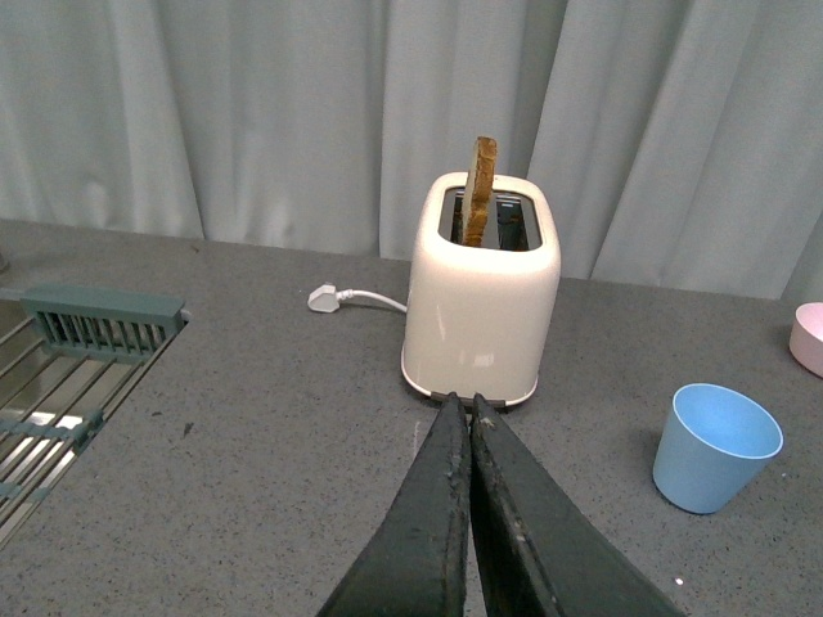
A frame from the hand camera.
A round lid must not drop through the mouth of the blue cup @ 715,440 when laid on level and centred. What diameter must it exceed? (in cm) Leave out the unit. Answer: 7.4
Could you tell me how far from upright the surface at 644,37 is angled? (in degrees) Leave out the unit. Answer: 2
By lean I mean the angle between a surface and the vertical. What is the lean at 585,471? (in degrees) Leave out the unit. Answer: 90
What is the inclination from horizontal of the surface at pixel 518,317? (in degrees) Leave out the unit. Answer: 89
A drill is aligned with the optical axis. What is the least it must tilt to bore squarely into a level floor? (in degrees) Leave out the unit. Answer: 58
